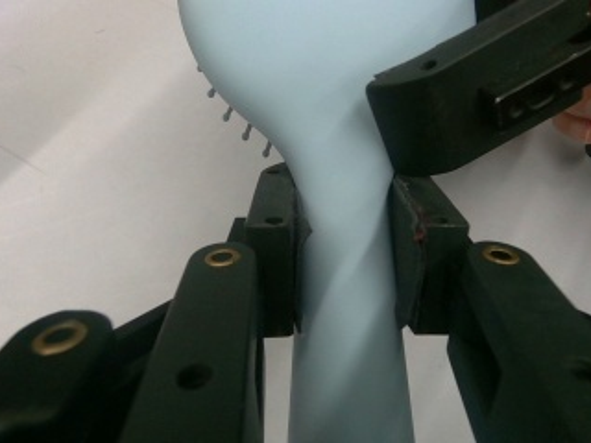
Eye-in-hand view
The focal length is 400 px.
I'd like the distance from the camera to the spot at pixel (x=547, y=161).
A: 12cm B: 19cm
B
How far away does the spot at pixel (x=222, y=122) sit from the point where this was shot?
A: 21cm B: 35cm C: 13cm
A
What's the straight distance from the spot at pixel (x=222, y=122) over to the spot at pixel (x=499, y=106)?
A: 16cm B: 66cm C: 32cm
A
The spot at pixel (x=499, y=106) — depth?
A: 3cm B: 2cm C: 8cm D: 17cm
C
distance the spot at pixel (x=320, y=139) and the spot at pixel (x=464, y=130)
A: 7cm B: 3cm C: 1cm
B
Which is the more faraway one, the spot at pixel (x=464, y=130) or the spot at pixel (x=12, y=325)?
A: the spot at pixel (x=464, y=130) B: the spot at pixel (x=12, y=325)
B
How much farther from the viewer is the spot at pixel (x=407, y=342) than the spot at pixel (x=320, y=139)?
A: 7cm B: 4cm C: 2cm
A
